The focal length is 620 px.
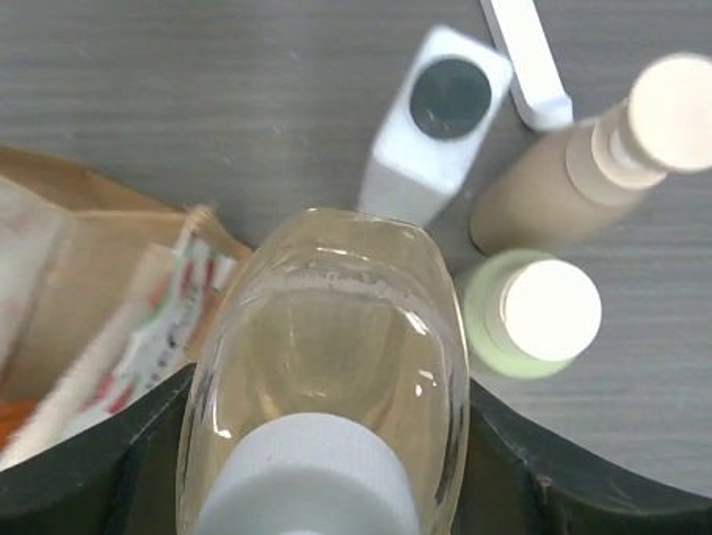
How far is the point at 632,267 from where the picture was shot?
45.7cm

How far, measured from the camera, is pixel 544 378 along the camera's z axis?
44.3 cm

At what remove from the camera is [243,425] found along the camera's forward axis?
11.1cm

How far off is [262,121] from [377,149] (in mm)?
188

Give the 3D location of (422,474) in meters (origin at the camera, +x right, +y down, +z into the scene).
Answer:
(0.013, 0.039, 0.114)

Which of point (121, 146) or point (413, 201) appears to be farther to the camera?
point (121, 146)

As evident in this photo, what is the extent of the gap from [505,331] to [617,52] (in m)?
0.294

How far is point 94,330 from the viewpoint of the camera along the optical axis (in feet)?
1.409

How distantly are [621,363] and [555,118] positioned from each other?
18.1cm

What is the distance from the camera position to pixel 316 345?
0.119m

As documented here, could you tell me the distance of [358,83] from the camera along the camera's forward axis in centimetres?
46.3

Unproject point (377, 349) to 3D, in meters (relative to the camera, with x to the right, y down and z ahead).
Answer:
(0.004, 0.016, 0.120)

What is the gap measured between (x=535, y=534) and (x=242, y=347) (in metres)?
0.065

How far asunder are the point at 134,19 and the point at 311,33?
0.433 ft

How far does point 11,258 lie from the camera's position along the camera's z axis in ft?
1.263

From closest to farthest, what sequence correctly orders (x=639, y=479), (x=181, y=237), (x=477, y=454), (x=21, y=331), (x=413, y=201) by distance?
(x=639, y=479) < (x=477, y=454) < (x=181, y=237) < (x=413, y=201) < (x=21, y=331)

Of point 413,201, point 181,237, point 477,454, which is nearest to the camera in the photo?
point 477,454

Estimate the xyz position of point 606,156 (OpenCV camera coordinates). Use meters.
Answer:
(0.116, -0.051, 0.293)

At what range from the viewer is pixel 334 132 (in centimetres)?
45.7

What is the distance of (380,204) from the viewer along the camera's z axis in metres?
0.360

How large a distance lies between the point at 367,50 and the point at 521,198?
187 mm

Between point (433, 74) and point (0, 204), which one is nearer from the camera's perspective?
point (433, 74)

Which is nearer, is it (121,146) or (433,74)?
(433,74)
